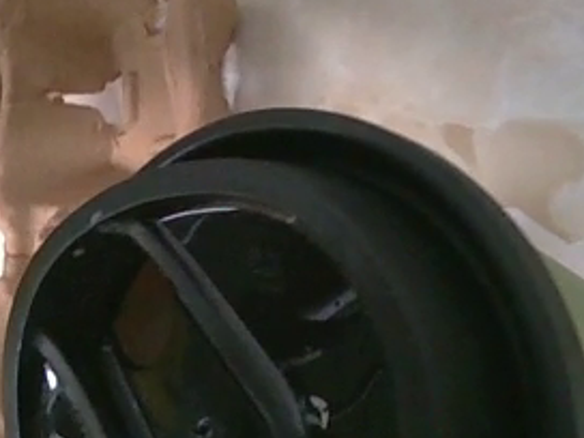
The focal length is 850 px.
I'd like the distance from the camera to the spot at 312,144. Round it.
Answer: approximately 5 in
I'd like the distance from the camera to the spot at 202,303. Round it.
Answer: approximately 4 in
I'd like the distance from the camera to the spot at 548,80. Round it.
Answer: approximately 8 in
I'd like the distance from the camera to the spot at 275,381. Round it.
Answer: approximately 4 in
